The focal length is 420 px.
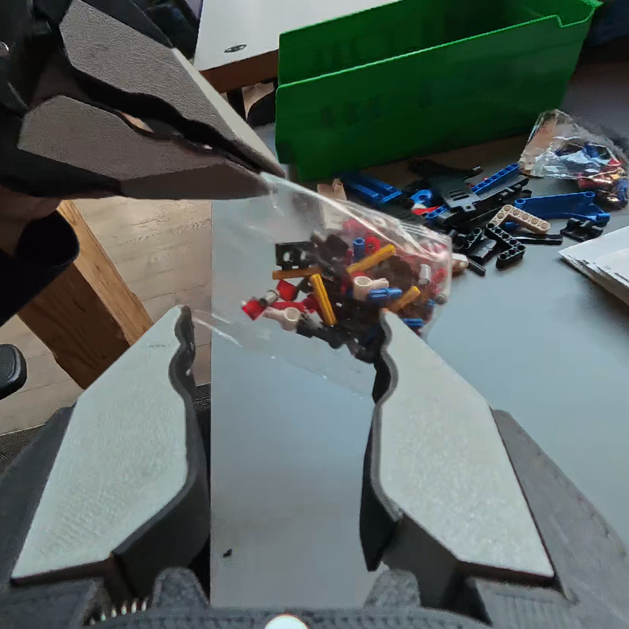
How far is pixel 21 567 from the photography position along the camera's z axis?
0.180 ft

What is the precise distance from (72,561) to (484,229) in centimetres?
36.0

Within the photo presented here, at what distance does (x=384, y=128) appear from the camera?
1.486 ft

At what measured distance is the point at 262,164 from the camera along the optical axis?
179 mm

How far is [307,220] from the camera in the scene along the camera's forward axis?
0.587 ft

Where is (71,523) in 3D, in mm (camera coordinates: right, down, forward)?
(-39, 33, 62)

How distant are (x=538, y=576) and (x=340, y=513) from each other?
0.173 meters

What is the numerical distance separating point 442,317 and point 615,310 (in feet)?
0.340

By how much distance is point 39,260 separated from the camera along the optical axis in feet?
0.882

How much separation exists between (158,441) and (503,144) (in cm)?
48.9

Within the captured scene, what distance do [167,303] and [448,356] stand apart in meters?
1.391

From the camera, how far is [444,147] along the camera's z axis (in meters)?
0.475

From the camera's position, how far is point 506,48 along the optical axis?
16.08 inches

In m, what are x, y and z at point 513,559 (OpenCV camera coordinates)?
(0.029, 0.037, 0.062)

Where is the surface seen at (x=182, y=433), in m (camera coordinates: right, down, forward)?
(-0.027, 0.024, 0.081)

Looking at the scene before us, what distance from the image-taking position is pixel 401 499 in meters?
0.070

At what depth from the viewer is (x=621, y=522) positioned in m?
0.196
